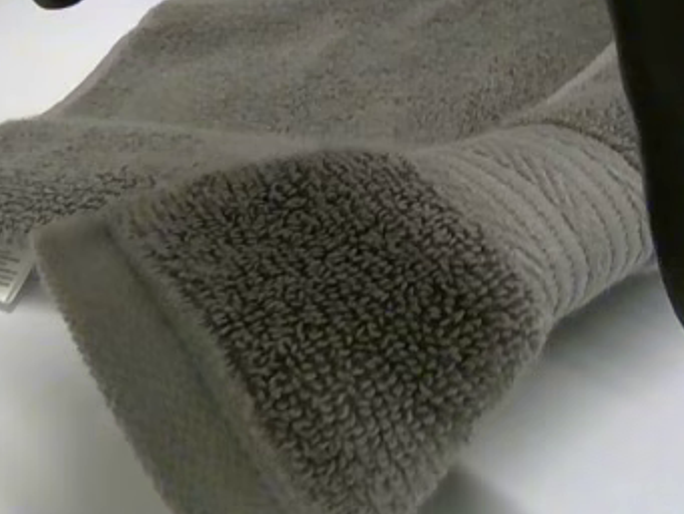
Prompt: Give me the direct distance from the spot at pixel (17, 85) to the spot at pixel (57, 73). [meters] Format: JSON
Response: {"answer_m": 0.025}

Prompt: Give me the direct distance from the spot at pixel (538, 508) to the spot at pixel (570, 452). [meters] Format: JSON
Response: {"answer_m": 0.020}

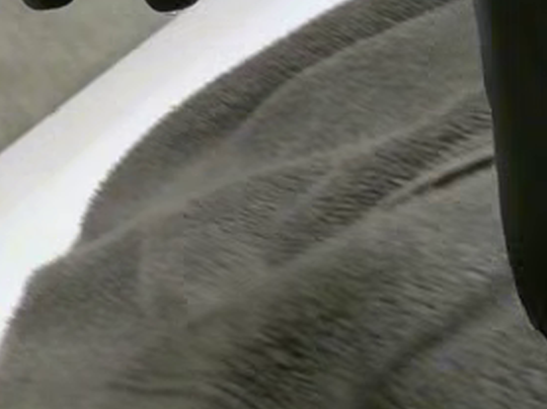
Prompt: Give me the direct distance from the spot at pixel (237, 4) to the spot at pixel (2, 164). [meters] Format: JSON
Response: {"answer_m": 0.255}

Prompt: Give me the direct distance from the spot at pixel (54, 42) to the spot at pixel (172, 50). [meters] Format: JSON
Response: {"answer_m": 0.119}

